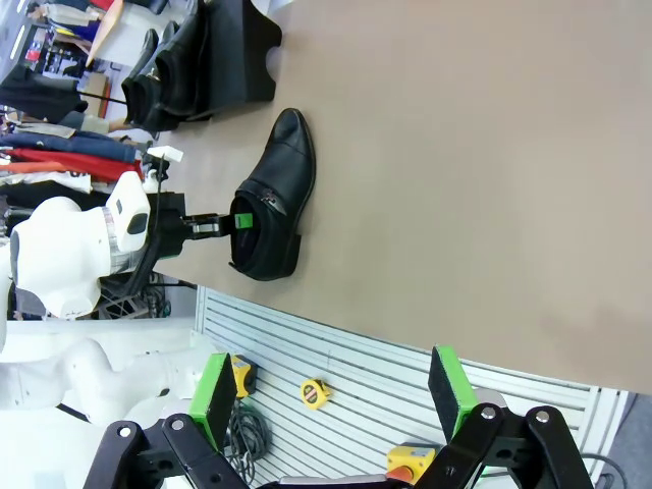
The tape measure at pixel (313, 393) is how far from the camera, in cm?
Roughly 70.9 centimeters.
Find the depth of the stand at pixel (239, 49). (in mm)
Maybe 579 millimeters.
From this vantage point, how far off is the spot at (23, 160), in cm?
129.6 centimeters or so.
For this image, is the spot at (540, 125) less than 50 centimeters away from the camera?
Yes
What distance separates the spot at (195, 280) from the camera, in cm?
It's about 79.2 centimeters away.
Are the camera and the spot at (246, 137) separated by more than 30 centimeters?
Yes
